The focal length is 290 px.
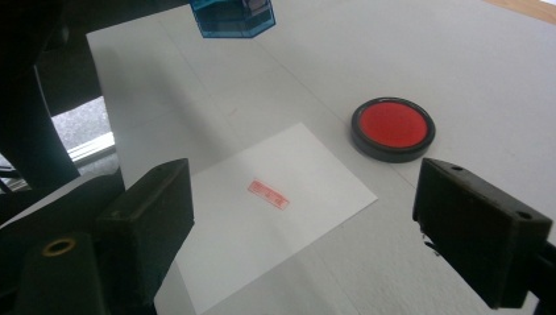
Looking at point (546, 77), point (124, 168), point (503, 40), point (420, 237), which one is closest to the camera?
point (420, 237)

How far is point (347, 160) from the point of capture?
241mm

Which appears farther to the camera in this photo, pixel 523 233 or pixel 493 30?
pixel 493 30

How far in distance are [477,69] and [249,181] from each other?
26.7cm

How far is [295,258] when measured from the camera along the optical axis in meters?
0.193

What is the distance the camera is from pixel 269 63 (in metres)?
0.340

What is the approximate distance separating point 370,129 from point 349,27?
200 millimetres

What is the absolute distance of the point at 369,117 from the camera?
9.97 inches

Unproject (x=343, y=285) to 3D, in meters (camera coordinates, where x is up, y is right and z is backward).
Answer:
(-0.081, 0.041, -0.180)

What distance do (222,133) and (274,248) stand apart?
0.410ft

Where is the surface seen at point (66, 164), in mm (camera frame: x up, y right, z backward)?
(-10, -310, -416)

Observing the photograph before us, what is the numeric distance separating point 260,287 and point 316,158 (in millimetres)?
112

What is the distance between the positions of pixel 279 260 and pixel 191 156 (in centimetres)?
12.6

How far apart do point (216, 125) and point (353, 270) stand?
180 mm

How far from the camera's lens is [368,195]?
21.8cm

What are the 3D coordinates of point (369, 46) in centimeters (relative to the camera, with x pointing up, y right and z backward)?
(13.4, 11.1, -34.5)

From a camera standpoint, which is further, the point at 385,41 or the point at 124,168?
the point at 385,41

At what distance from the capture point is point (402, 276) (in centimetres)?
18.0

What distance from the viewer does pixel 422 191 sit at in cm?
9.5

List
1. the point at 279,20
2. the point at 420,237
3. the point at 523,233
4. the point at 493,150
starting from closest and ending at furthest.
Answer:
1. the point at 523,233
2. the point at 420,237
3. the point at 493,150
4. the point at 279,20

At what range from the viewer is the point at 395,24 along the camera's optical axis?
371 millimetres

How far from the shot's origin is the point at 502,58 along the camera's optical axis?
0.306 metres

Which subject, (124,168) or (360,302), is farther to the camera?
(124,168)
